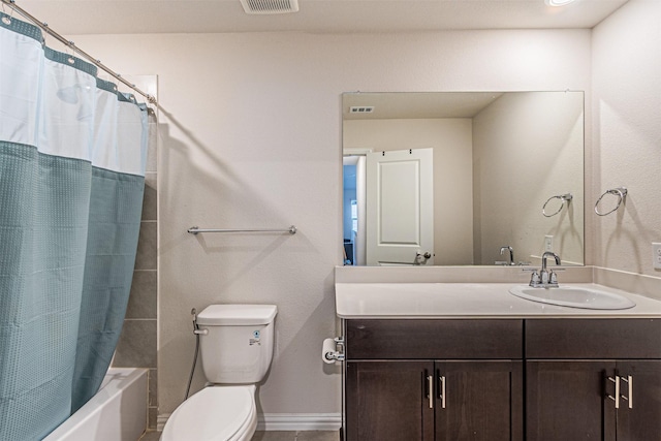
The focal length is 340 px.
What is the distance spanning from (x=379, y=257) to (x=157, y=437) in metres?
1.60

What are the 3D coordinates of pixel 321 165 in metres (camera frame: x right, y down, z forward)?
(-0.05, -0.32, 2.02)

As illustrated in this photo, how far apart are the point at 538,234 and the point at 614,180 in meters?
0.45

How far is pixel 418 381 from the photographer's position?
1.39 metres

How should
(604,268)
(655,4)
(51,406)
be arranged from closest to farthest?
(51,406), (655,4), (604,268)

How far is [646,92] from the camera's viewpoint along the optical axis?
5.35 feet

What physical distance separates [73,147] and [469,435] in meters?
1.94

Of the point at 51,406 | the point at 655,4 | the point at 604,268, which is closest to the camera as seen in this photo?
the point at 51,406

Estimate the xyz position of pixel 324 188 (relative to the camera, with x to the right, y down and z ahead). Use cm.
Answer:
(-3, -19, 203)

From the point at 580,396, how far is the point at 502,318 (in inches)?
17.1

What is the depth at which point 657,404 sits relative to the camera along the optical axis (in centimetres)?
137

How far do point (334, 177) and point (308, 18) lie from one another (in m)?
0.88

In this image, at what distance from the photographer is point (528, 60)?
6.58ft

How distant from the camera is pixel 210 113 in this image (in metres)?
2.02

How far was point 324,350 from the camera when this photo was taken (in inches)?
61.7

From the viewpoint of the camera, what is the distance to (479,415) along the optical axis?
1387 millimetres

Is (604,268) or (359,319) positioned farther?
(604,268)

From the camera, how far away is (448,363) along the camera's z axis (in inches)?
55.1

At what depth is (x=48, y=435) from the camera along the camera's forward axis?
4.27 feet

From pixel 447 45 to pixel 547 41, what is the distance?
58 cm

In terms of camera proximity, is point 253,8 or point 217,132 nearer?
point 253,8

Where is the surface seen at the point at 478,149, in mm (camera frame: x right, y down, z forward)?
(859, -413, 1996)
